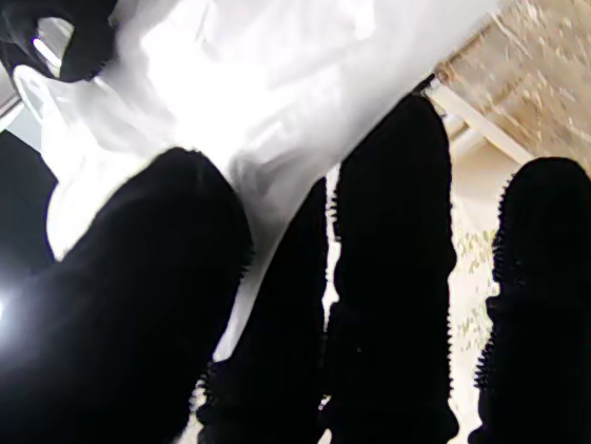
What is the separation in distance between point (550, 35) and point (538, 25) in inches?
0.52

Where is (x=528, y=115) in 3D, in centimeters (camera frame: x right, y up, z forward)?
(27.6, 12.5, 67.3)

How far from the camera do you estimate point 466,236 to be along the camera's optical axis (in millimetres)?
960

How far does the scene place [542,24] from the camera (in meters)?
0.476

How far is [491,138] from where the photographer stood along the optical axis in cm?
90.8

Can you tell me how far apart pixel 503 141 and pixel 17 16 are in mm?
808

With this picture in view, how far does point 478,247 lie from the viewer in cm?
92.4

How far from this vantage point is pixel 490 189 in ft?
3.242

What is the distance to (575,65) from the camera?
18.42 inches

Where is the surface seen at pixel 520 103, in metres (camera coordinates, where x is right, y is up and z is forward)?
(0.264, 0.137, 0.667)

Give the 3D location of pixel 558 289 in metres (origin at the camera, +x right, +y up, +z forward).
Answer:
(0.052, -0.013, 0.108)

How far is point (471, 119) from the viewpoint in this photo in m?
0.947

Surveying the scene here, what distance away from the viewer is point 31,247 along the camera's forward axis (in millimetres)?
3290

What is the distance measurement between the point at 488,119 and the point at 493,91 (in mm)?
127

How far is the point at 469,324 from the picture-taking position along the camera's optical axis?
33.32 inches
